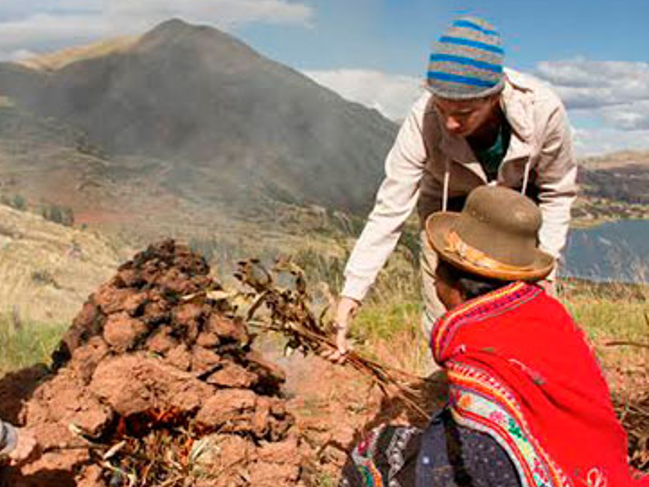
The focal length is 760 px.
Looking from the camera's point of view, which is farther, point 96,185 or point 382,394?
point 96,185

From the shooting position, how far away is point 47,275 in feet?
48.1

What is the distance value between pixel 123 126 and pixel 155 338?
51670mm

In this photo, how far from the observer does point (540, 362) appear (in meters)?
2.43

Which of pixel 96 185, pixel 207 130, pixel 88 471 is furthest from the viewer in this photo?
pixel 207 130

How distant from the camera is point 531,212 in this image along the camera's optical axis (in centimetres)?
249

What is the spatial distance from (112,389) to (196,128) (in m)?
50.1

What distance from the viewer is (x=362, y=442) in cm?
304

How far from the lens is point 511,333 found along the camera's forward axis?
2453 mm

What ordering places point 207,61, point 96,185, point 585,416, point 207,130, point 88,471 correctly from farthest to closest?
point 207,61 → point 207,130 → point 96,185 → point 88,471 → point 585,416

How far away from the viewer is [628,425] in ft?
12.6

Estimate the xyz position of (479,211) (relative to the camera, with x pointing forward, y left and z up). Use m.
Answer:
(2.55, -0.49, 0.10)

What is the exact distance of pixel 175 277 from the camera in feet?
13.3

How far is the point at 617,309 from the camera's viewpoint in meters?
7.87

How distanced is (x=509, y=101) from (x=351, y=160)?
51.7m

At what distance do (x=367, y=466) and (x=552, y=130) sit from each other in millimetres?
1626

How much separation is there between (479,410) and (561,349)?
32cm

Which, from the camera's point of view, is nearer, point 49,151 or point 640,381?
point 640,381

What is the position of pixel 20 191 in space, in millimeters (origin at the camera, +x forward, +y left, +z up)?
(30585, 12676, 2215)

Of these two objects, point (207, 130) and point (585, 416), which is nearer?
point (585, 416)

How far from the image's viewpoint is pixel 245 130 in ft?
172

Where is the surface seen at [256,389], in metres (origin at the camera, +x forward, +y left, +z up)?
(4.07, 0.37, -0.79)

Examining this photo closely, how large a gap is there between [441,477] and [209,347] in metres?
1.52
